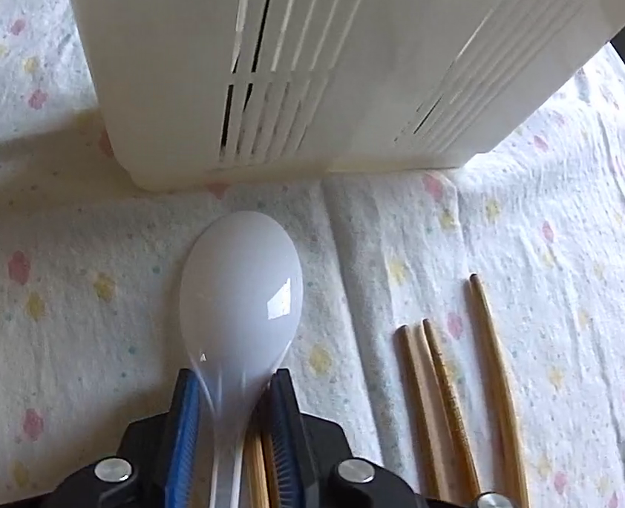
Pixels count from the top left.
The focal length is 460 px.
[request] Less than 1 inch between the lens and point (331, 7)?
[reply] No.
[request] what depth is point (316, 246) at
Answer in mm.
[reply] About 148 millimeters.
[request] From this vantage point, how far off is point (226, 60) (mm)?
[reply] About 88 millimeters.
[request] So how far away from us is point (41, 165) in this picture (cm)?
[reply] About 13.4 centimeters.
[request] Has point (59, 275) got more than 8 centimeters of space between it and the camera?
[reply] Yes.
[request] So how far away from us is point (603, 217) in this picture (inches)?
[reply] About 7.7 inches.
